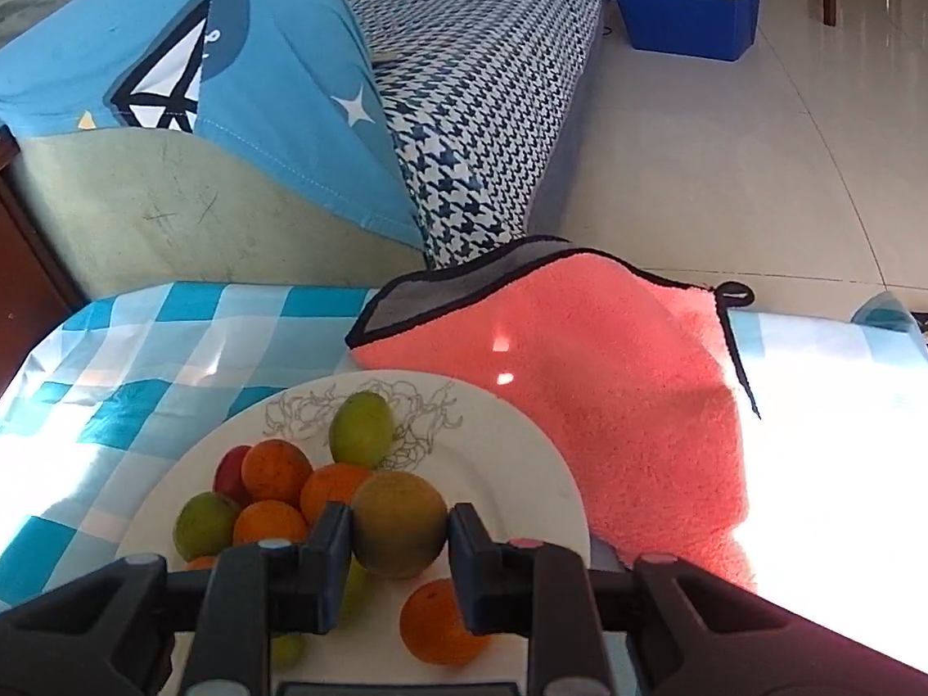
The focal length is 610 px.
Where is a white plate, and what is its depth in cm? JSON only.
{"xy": [461, 438], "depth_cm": 25.9}
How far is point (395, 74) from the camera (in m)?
0.500
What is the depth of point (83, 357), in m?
0.437
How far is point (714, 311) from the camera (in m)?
0.271
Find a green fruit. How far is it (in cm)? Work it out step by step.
Location: (361, 435)
Opposite edges: (332, 423), (393, 434)
Size in pixels = sqrt((393 - 332)**2 + (434 - 423)**2) = 62 px
Real size ~ 2.7 cm
Depth = focal length * real size / size in pixels = 610 * 2.7 / 62 = 26.6 cm
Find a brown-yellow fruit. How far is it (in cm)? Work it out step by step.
Location: (397, 508)
Opposite edges: (399, 472), (399, 578)
Size in pixels = 578 - 472 = 106 px
Real size ~ 2.6 cm
Depth = focal length * real size / size in pixels = 610 * 2.6 / 106 = 15.0 cm
